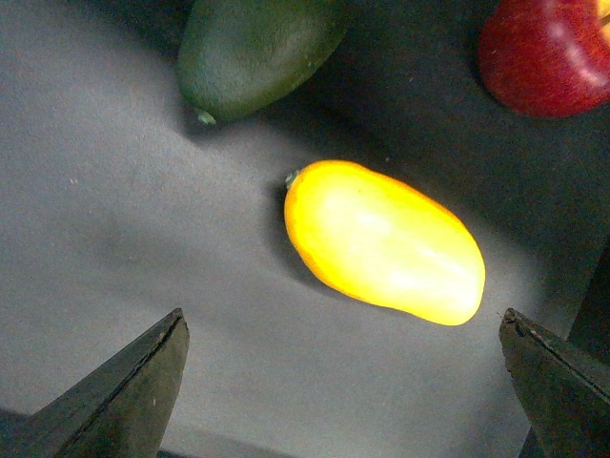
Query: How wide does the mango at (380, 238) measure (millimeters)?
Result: 59 mm
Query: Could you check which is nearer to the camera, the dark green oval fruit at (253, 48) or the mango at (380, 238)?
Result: the dark green oval fruit
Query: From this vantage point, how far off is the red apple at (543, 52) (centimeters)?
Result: 17.9 cm
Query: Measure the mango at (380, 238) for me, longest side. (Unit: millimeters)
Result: 106 mm
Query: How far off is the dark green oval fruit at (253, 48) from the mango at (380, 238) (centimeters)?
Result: 9.3 cm
